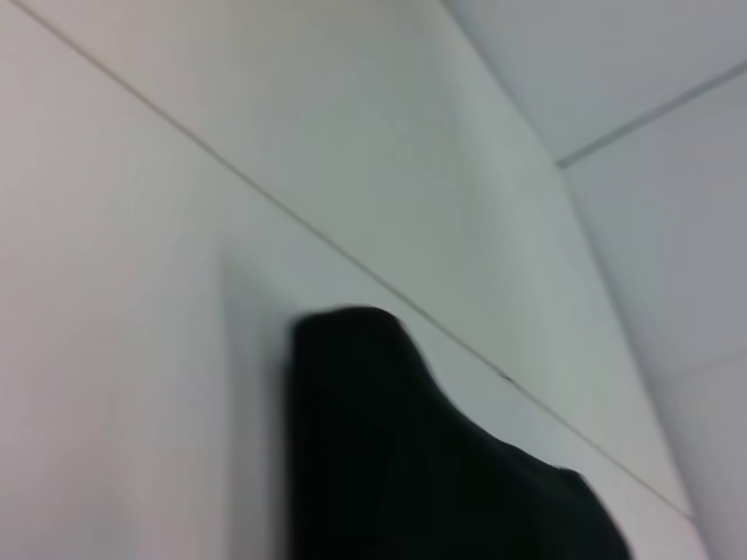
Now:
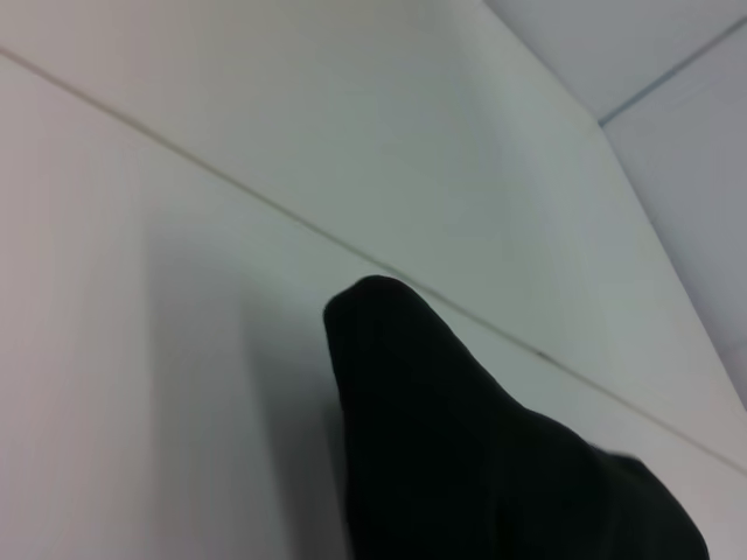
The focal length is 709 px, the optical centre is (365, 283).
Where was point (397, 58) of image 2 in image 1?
[396, 93]
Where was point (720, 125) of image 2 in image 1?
[667, 180]
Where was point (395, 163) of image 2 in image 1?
[393, 192]
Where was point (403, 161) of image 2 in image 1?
[400, 190]
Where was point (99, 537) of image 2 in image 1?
[184, 492]
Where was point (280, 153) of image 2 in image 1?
[307, 177]
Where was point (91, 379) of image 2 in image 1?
[175, 364]
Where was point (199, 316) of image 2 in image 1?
[248, 318]
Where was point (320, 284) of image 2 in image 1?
[336, 297]
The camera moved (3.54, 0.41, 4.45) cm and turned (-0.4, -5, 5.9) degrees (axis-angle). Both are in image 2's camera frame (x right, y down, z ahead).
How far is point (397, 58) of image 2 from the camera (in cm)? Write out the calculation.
In image 1: (396, 93)
Lens distortion: small
Corrected for the turn = (396, 93) rotated by (0.4, 5, -5.9) degrees = (438, 81)
Shift in x = 438 − 397 = 41 px
Pixels from centre = 438 − 365 = 73 px
Depth = (focal length × move right − pixels from centre × move ahead) ÷ shift = (709 × 3.54 − 73 × 4.45) ÷ 41 = (2509.86 − 324.85) ÷ 41 = 2185.01 ÷ 41 = 53.3 cm
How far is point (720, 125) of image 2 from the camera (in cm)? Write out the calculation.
In image 1: (667, 180)
Lens distortion: small
Corrected for the turn = (667, 180) rotated by (0.4, 5, -5.9) degrees = (730, 135)
Shift in x = 730 − 720 = 10 px
Pixels from centre = 730 − 365 = 365 px
Depth = (focal length × move right − pixels from centre × move ahead) ÷ shift = (709 × 3.54 − 365 × 4.45) ÷ 10 = (2509.86 − 1624.25) ÷ 10 = 885.61 ÷ 10 = 88.6 cm
